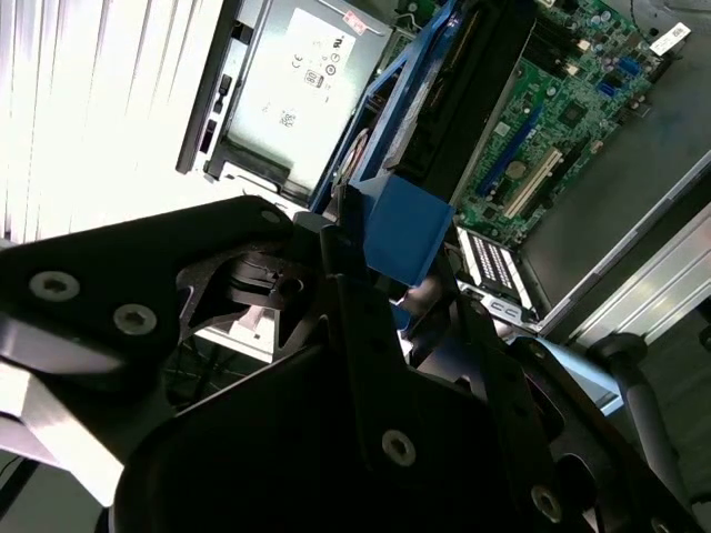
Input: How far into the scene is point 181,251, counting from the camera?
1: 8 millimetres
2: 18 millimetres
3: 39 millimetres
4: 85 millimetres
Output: 4
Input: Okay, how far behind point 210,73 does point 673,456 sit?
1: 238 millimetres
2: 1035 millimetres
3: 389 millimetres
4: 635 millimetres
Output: 1
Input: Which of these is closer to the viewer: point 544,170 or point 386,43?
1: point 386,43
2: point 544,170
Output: 1
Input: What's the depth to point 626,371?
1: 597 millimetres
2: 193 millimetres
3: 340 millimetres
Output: 1
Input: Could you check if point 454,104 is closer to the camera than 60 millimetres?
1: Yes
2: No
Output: 2
